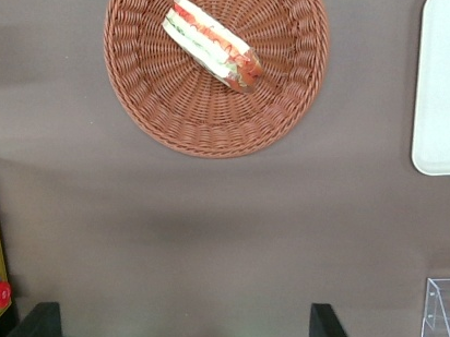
(1) Can you estimate how wide the sandwich at column 214, row 43 actually is? Reply in plain English.
Solution: Around 5.1 cm across.
